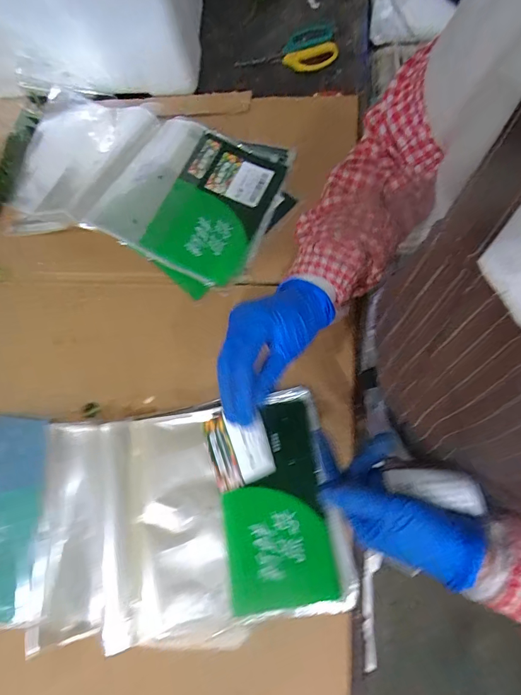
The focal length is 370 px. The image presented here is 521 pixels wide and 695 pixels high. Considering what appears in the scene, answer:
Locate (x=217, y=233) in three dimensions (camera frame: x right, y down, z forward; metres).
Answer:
(-0.055, -0.145, 0.464)

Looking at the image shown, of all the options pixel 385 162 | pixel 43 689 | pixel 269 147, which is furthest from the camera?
pixel 269 147

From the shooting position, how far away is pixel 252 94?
1.661ft

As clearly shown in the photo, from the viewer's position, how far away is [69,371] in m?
0.445

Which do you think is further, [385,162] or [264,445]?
[385,162]

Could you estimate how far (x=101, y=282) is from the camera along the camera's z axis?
1.560 feet

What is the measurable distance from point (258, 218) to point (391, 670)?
146.9cm

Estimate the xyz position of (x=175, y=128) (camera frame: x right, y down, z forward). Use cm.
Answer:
(-11.4, -29.2, 48.8)

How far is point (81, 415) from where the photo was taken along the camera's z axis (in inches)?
16.87

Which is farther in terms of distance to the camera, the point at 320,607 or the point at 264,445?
the point at 320,607

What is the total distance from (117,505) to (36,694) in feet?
0.634

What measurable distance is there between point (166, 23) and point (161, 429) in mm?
497

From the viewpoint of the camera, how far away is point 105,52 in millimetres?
458

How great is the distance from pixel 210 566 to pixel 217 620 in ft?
0.145

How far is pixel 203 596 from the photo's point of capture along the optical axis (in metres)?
0.349

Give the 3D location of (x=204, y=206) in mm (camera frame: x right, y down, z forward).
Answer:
(-71, -179, 466)

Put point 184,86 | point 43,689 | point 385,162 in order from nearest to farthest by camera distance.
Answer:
1. point 385,162
2. point 43,689
3. point 184,86

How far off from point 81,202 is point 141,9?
225 millimetres

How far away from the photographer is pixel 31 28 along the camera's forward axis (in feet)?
1.411

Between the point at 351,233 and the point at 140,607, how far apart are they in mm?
400

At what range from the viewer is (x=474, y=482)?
0.262 meters

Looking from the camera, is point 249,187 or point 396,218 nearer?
point 396,218

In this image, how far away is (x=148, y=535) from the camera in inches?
14.55
